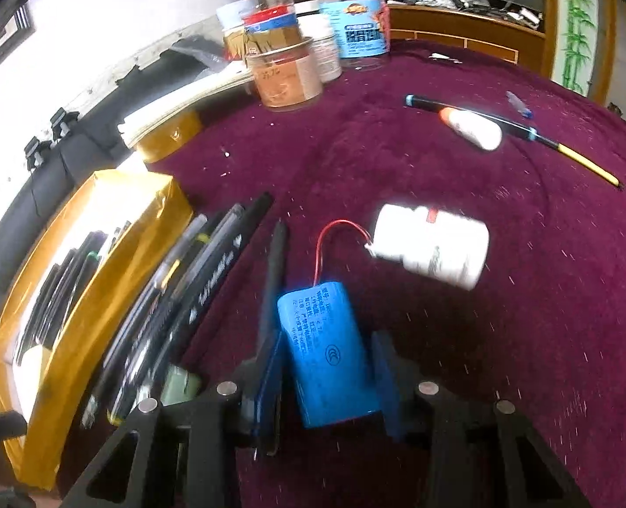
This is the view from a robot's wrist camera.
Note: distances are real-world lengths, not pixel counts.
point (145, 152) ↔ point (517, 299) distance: 0.42m.
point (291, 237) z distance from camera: 0.17m.
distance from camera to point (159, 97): 0.93m.
